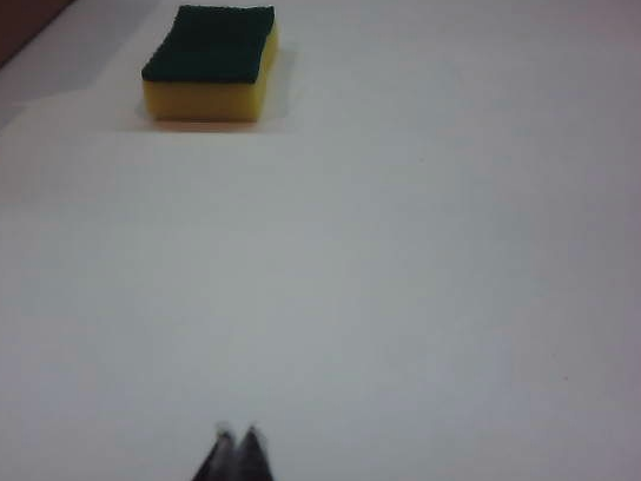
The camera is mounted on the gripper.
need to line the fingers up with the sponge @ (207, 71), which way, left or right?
left
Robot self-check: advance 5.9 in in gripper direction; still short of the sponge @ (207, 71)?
Yes
